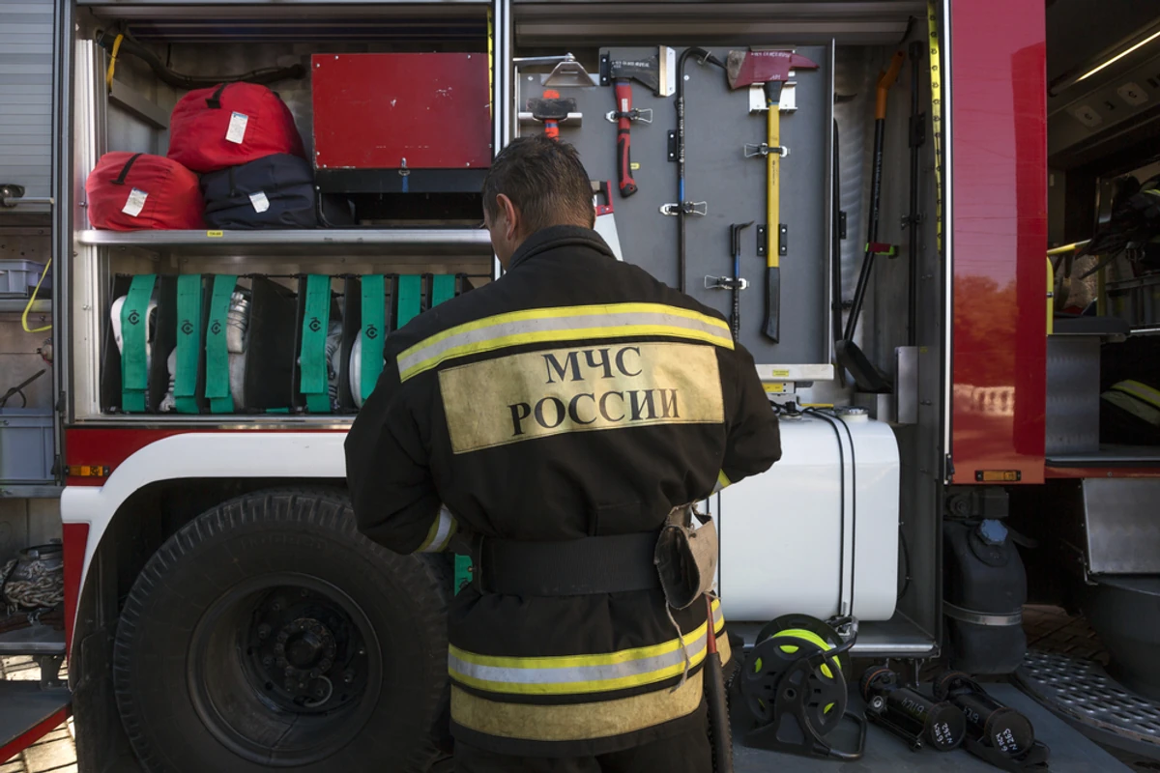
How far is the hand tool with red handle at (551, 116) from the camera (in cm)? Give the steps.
Edges: (570, 97), (547, 137)
True size ≈ 19.2 cm
Size in pixels = √((570 - 547)² + (137 - 97)²) = 46 px
Focal length ≈ 700 px
Distance = focal length × true size / size in pixels = 700 × 19.2 / 46 = 292.2 cm
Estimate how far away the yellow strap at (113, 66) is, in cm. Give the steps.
Edges: (120, 33), (107, 90)
True size ≈ 24.2 cm
Size in pixels = √((120 - 107)² + (90 - 33)²) = 58 px
Distance = focal length × true size / size in pixels = 700 × 24.2 / 58 = 292.1 cm
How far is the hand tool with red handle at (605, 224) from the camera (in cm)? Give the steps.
Edges: (606, 180), (618, 259)
True size ≈ 34.3 cm
Size in pixels = √((618 - 606)² + (259 - 180)²) = 80 px
Distance = focal length × true size / size in pixels = 700 × 34.3 / 80 = 300.1 cm
